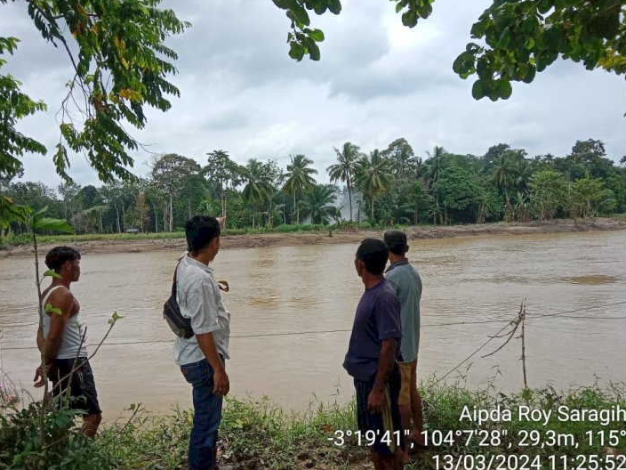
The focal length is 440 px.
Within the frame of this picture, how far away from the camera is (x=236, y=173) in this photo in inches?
1708

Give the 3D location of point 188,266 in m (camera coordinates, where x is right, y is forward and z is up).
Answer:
(-0.70, 2.45, -0.18)

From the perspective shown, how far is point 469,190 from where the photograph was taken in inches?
1798

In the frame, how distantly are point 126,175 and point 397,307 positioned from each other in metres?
1.87

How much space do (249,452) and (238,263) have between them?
22095 mm

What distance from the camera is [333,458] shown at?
2.75 m

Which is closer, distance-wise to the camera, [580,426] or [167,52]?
[580,426]

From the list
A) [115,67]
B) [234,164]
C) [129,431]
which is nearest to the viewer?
[115,67]

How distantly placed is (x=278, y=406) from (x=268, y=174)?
39.8 metres

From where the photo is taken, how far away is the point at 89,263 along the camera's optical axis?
27730 millimetres

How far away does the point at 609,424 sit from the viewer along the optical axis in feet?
9.71

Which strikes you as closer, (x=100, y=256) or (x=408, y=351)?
(x=408, y=351)

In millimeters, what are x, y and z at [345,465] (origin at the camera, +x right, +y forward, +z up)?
(197, 2637, -1395)

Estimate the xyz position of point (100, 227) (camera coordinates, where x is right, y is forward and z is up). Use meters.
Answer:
(-24.16, 49.25, 0.85)

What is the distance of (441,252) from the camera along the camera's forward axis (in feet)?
87.0

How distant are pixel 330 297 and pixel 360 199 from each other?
3925 centimetres

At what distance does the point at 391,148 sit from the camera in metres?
56.2

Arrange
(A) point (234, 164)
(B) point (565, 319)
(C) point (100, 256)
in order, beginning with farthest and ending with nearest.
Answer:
(A) point (234, 164), (C) point (100, 256), (B) point (565, 319)

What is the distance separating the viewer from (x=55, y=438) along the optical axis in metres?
1.98

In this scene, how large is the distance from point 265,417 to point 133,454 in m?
0.95

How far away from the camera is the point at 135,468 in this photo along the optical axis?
8.55 feet

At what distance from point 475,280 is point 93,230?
45885 millimetres

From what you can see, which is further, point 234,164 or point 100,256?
point 234,164
